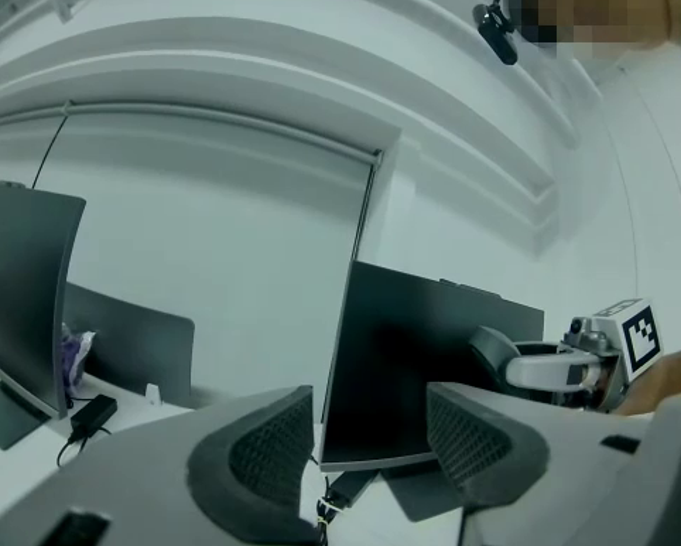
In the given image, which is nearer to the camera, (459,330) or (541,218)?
(459,330)

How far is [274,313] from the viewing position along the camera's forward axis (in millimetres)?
772

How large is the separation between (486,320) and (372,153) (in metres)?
0.838

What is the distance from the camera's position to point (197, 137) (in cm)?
75.2

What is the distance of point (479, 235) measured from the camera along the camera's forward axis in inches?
31.35

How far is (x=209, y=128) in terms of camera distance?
764 millimetres

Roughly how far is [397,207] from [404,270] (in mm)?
220

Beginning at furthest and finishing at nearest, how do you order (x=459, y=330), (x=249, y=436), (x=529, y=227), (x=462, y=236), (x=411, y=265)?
(x=529, y=227)
(x=462, y=236)
(x=411, y=265)
(x=459, y=330)
(x=249, y=436)

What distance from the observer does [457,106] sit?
69.4 centimetres

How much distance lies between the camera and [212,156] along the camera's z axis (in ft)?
2.499

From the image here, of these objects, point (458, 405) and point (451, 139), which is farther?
point (451, 139)

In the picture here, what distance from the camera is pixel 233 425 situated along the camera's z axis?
0.212 feet

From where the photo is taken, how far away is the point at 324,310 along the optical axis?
81.2 centimetres

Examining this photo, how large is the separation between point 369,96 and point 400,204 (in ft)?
1.509

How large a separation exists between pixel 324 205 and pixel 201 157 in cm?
54.9

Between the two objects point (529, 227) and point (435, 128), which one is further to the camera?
point (529, 227)

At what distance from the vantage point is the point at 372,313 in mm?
303

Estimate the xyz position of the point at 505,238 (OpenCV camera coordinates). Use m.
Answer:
(0.785, -0.179, 0.839)

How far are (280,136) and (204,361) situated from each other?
3.074 feet

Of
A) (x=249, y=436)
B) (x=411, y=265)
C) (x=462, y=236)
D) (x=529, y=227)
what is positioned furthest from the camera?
(x=529, y=227)

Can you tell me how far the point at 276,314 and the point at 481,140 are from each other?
1.200 m

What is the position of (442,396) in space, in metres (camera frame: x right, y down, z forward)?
(0.050, 0.062, 0.088)

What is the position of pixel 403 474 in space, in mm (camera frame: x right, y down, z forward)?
(122, 442, 340)
